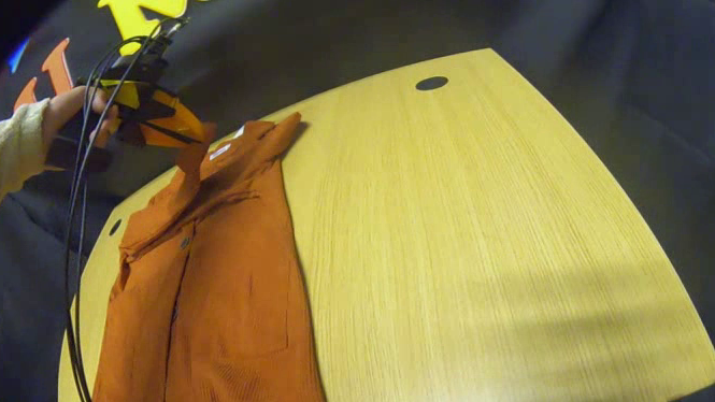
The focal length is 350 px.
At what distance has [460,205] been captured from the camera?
31.4 cm

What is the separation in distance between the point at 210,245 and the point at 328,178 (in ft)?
0.63

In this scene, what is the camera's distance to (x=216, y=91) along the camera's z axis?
2.211ft

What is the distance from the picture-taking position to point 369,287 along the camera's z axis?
0.945ft

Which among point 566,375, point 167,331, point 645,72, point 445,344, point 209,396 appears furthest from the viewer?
point 645,72

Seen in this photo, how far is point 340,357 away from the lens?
0.25 meters

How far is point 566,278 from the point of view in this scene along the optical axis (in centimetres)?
21.4

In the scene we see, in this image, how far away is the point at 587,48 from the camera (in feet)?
1.74

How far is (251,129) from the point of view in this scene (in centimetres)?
67.3

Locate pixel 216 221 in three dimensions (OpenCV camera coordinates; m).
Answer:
(-0.211, 0.024, 0.488)

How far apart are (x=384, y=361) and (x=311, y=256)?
0.504 feet

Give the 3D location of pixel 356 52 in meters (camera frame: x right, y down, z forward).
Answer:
(-0.023, -0.339, 0.641)

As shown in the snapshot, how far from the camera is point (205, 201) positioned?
53.8 centimetres

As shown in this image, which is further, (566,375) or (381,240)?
(381,240)

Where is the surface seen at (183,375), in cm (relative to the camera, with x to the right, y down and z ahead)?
(-20.6, 19.0, 30.0)

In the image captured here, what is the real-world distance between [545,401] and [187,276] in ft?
1.44

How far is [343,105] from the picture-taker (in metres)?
0.61

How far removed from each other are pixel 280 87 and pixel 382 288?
22.92 inches

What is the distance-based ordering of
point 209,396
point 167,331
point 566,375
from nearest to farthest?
point 566,375, point 209,396, point 167,331

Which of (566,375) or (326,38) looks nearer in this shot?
(566,375)

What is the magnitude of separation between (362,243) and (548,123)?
0.27 metres

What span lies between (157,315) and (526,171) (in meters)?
0.49

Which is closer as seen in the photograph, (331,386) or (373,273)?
(331,386)
